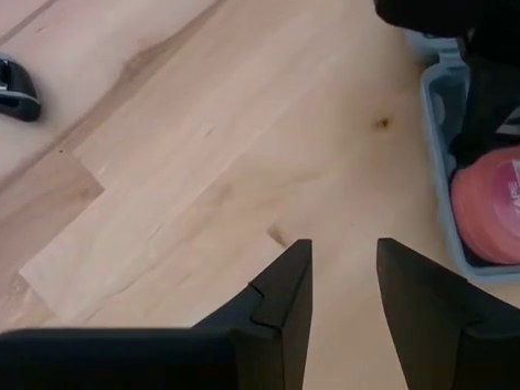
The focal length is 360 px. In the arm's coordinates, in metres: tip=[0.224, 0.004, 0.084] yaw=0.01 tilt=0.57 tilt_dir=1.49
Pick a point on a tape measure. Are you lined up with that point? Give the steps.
Tape measure: pixel (510, 208)
Spot straight below the gripper: (318, 266)
Gap right in the picture ≈ 0.096 m
Gap up in the picture ≈ 0.027 m
Picture right, in the arm's axes = (cos(yaw), sin(yaw)) = (cos(0.01), sin(0.01)) = (1.000, 0.010)
Picture up, in the arm's axes = (-sin(yaw), cos(yaw)) = (-0.010, 1.000)
Move = gap right × picture right + gap up × picture up = 0.096 × (1.000, 0.010) + 0.027 × (-0.010, 1.000) = (0.096, 0.028) m
New position = tip + move = (0.224, 0.004) + (0.096, 0.028) = (0.320, 0.032) m
Length of the move = √(0.096² + 0.028²) = 0.100 m
Lined up (within 0.02 m)? 0.100 ≥ 0.02, so no
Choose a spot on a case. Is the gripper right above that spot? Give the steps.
Case: pixel (438, 136)
Spot straight below the gripper: (318, 266)
Gap right in the picture ≈ 0.070 m
Gap up in the picture ≈ 0.073 m
Picture right, in the arm's axes = (cos(yaw), sin(yaw)) = (cos(0.01), sin(0.01)) = (1.000, 0.010)
Picture up, in the arm's axes = (-sin(yaw), cos(yaw)) = (-0.010, 1.000)
Move = gap right × picture right + gap up × picture up = 0.070 × (1.000, 0.010) + 0.073 × (-0.010, 1.000) = (0.069, 0.074) m
New position = tip + move = (0.224, 0.004) + (0.069, 0.074) = (0.293, 0.078) m
Length of the move = √(0.069² + 0.074²) = 0.101 m
Lined up (within 0.02 m)? 0.101 ≥ 0.02, so no
